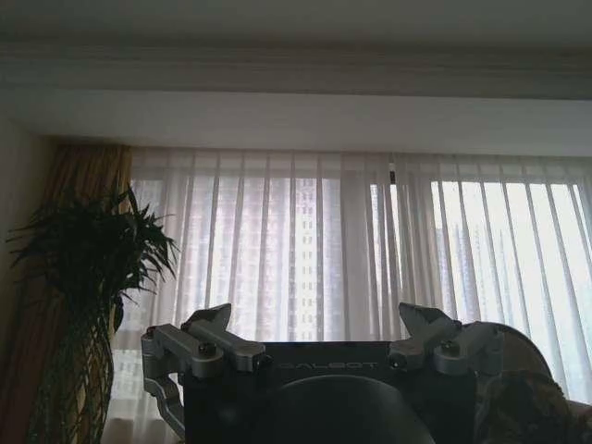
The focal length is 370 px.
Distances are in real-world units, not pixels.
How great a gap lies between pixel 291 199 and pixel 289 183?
12.6cm

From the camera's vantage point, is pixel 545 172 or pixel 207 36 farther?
pixel 545 172

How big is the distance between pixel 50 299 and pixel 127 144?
1.14m

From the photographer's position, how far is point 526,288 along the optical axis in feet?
8.37

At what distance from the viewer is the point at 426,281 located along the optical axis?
8.388 feet

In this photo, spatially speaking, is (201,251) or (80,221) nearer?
(80,221)

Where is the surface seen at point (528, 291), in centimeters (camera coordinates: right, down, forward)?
(162.2, 45.9, 254.3)

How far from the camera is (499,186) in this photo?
9.100 ft

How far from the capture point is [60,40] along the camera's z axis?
190.8 centimetres

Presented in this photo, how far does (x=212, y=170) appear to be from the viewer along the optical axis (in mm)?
2730

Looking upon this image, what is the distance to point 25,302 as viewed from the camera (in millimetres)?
2289

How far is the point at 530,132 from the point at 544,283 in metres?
1.06

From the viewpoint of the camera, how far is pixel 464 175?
2.80 meters

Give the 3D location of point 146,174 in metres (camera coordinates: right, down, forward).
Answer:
(-1.138, -0.394, 2.716)

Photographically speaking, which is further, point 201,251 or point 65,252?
point 201,251

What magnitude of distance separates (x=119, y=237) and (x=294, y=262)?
1188mm

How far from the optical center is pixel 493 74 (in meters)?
1.96

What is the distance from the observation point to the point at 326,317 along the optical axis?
2.44 meters

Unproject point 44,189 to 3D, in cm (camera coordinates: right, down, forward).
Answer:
(-175.9, -26.1, 249.6)

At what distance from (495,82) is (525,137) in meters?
0.62

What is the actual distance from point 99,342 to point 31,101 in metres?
1.42
